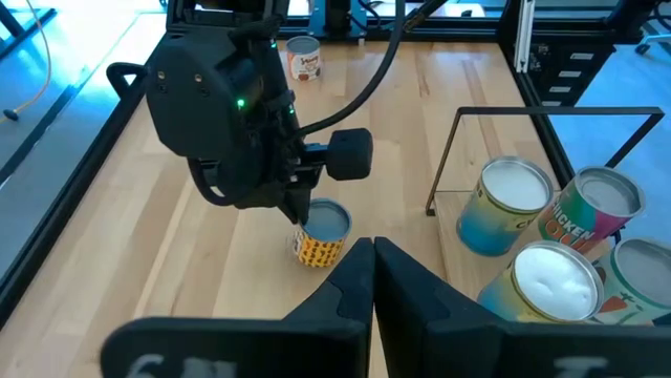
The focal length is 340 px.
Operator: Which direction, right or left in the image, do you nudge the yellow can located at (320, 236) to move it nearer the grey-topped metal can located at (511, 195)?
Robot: right
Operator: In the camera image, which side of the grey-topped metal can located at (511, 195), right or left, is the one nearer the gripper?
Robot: left
